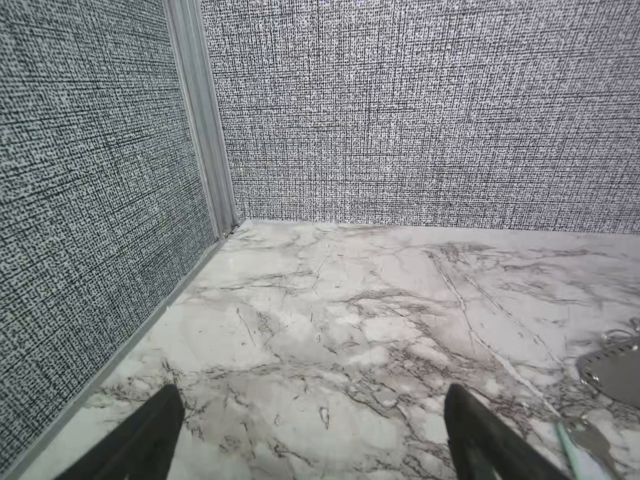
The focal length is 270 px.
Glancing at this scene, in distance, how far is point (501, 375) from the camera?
0.795 feet

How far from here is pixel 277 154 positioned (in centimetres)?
51.5

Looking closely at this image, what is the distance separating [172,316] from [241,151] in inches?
12.79

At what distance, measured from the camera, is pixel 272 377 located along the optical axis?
0.243m

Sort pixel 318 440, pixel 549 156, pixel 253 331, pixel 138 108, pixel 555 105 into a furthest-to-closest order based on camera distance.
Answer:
1. pixel 549 156
2. pixel 555 105
3. pixel 138 108
4. pixel 253 331
5. pixel 318 440

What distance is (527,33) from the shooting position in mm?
396

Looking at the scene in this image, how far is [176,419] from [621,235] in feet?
2.096

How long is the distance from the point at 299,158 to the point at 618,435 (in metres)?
0.491

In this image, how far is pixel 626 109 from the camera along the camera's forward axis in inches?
16.53

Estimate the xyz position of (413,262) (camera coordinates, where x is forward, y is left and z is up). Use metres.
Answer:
(0.393, -0.135, -0.031)

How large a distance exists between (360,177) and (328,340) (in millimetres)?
322

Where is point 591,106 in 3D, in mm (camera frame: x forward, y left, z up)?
(424, -406, 188)

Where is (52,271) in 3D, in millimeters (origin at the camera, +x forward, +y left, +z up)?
(261, 272, -30)

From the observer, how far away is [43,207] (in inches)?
9.92

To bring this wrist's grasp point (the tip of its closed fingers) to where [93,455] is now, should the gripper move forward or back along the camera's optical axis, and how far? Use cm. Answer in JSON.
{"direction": "back", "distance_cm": 3.1}

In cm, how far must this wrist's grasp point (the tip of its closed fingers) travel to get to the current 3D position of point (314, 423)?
14.3

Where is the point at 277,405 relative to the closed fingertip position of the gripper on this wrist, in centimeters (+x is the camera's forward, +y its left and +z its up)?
(12.8, 3.1, -7.7)

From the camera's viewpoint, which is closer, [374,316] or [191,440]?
[191,440]

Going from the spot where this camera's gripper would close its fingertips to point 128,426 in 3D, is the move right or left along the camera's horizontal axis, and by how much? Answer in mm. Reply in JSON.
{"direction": "left", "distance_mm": 50}

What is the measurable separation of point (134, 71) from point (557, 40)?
0.583m

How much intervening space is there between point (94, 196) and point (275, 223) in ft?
0.906

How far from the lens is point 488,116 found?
0.447 m

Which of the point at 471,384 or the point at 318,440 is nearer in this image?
the point at 318,440

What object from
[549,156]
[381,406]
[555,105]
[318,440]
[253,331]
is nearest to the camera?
[318,440]

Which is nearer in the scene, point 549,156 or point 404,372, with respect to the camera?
point 404,372

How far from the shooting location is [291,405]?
22.1 cm

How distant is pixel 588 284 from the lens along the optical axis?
344mm
